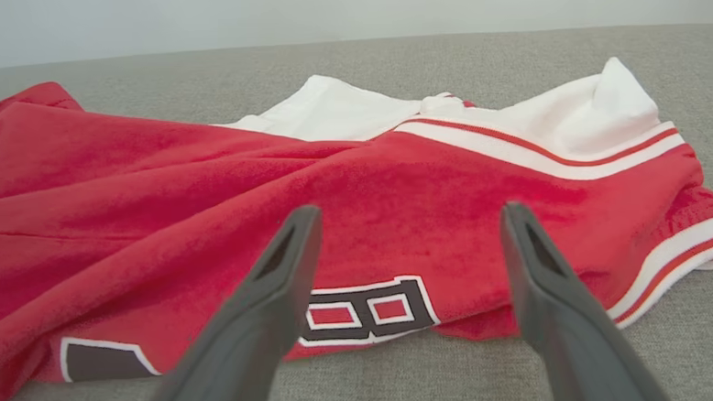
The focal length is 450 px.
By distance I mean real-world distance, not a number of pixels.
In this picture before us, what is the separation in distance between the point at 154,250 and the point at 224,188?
0.040 metres

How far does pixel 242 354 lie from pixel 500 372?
0.431ft

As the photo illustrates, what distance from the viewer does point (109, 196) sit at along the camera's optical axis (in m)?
0.220

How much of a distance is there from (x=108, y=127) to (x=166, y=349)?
0.133m

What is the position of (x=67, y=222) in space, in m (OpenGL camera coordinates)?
(-0.128, -0.010, -0.219)

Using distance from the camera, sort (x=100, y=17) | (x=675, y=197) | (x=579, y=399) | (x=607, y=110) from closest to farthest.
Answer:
(x=579, y=399)
(x=675, y=197)
(x=607, y=110)
(x=100, y=17)

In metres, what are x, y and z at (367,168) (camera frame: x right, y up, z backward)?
(0.005, 0.014, -0.201)

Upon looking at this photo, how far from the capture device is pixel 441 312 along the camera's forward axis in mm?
178

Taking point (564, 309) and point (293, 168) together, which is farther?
point (293, 168)

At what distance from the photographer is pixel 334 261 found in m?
0.199

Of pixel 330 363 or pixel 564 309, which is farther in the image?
pixel 330 363

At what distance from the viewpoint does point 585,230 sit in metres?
0.176

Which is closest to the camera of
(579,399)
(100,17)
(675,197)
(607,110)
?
(579,399)

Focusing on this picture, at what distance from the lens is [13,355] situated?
0.197 m

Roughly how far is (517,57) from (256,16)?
406 millimetres

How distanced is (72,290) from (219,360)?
0.494ft

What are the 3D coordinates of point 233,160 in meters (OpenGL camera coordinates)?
(-0.058, 0.019, -0.226)

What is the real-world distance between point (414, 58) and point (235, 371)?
1.169ft

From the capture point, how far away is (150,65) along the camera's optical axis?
45.4cm

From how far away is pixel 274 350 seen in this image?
8.5 cm

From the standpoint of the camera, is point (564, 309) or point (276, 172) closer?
point (564, 309)

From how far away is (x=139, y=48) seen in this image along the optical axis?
2.299 ft

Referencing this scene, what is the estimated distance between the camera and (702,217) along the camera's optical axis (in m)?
0.173
